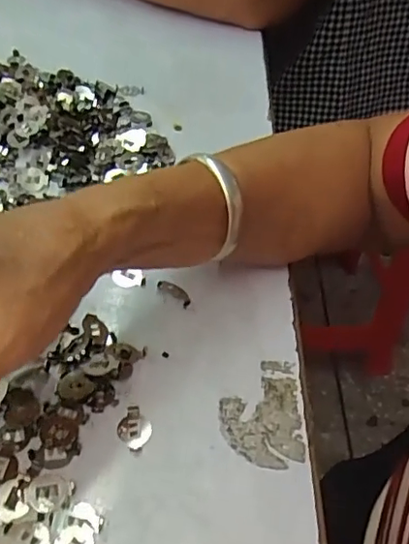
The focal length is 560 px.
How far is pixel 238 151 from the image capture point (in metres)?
0.321

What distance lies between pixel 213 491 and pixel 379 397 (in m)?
1.026

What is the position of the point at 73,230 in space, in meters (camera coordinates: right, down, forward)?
(-0.051, -0.016, 0.217)

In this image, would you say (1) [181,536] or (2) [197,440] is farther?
(2) [197,440]

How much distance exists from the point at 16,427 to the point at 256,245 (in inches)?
6.35

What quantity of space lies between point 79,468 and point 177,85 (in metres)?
0.333

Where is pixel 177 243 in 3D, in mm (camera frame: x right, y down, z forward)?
(-13, -14, 277)

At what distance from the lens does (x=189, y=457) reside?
26.2 cm

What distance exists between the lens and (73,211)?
0.227 metres

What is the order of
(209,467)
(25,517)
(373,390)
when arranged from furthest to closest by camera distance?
(373,390) → (209,467) → (25,517)

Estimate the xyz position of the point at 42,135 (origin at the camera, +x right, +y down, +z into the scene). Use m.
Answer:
(-0.118, -0.100, 0.410)

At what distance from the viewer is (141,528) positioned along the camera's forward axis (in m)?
0.238

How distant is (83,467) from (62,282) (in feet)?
0.313

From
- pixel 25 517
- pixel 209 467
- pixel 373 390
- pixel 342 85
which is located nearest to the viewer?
pixel 25 517

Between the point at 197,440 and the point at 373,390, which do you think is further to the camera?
the point at 373,390

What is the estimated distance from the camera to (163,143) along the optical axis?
0.419 meters

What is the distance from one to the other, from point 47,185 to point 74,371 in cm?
15.6

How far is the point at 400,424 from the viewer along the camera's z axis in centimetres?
115.2

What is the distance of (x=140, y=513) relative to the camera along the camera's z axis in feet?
0.794

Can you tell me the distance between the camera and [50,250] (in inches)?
8.17

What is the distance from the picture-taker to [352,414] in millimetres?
1167

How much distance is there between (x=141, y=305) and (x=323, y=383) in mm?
960
